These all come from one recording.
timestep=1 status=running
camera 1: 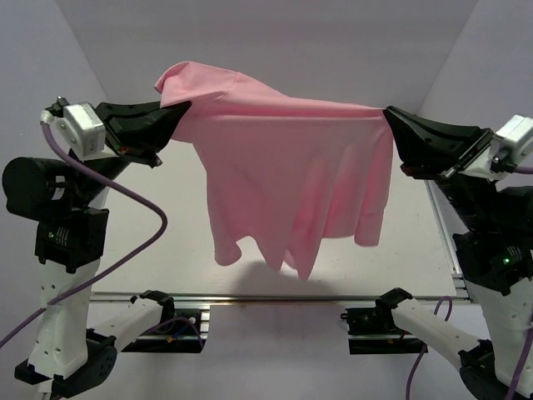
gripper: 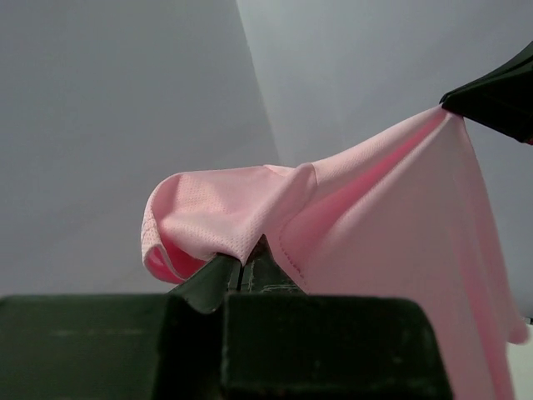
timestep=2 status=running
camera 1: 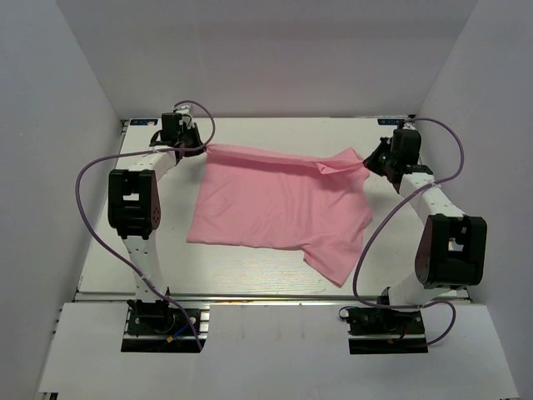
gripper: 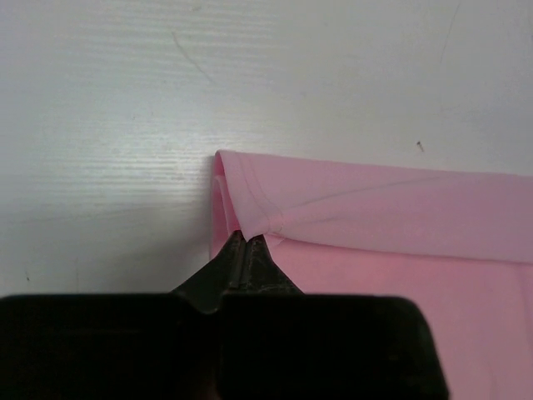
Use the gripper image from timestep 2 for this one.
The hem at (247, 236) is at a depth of 14 cm.
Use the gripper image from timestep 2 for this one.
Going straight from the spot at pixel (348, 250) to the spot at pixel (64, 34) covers 22 cm.
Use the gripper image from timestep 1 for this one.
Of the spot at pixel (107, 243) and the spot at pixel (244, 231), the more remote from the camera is the spot at pixel (107, 243).
